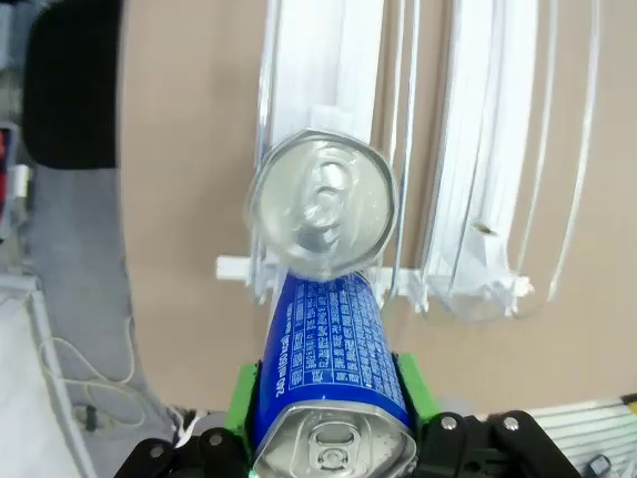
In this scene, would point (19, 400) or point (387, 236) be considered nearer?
point (387, 236)

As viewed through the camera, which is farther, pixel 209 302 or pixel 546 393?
pixel 546 393

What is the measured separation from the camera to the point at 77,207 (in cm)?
119.0

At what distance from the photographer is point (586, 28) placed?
240mm

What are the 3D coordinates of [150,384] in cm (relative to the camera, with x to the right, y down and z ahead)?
(-15.3, 13.1, 32.9)

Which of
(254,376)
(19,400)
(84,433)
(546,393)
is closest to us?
(254,376)

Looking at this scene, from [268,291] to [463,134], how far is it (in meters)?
0.181

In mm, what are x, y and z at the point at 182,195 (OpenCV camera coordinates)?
(-97, -31, 276)

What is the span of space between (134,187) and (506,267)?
0.263 meters

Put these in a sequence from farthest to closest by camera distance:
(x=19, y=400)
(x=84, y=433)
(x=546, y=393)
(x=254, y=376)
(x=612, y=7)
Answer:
(x=84, y=433) > (x=19, y=400) > (x=546, y=393) > (x=612, y=7) > (x=254, y=376)

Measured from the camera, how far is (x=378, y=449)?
4.13 inches

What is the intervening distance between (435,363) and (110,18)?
82.1 centimetres

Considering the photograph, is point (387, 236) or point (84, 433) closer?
point (387, 236)

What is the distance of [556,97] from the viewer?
0.850 feet

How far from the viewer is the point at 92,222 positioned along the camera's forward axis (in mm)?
1206

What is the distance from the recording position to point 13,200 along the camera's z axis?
41.88 inches

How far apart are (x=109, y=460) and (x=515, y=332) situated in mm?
1918

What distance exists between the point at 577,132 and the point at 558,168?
0.113 feet

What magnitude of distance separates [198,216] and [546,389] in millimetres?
367

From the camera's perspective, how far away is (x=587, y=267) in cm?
30.5

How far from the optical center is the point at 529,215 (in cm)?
28.5

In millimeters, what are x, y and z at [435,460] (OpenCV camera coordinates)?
(28, 53, 83)

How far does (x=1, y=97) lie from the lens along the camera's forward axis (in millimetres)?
1028
